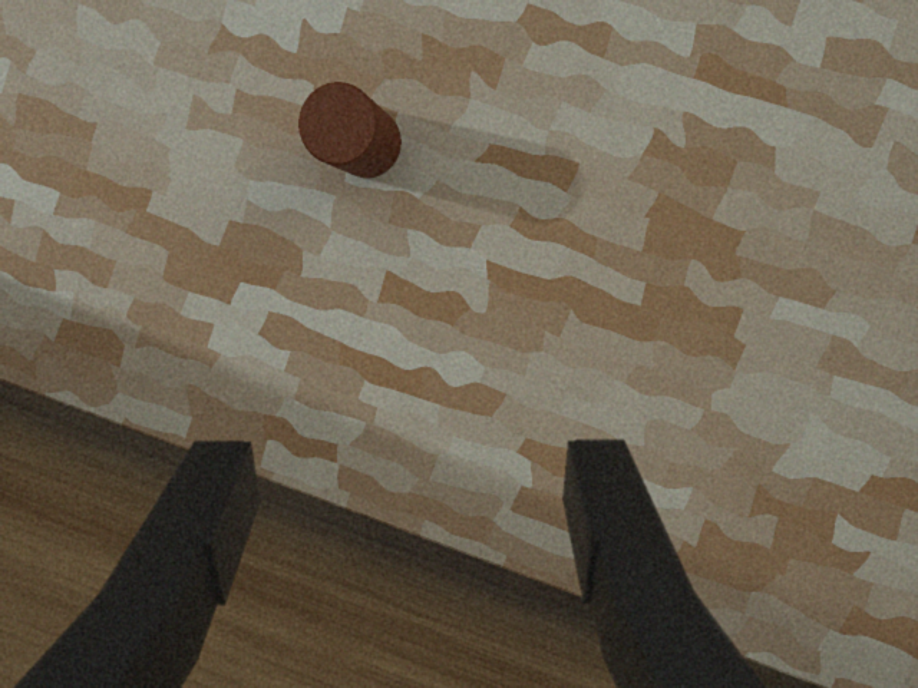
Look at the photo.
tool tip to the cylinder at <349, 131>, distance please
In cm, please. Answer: 22 cm
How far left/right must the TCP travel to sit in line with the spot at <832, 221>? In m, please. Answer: right 0.18 m
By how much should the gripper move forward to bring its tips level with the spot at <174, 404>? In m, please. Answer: 0.23 m
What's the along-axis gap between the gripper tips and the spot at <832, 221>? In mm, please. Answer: 221 mm
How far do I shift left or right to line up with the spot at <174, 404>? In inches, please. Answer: left 5 in
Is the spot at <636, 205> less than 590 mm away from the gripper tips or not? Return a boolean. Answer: true
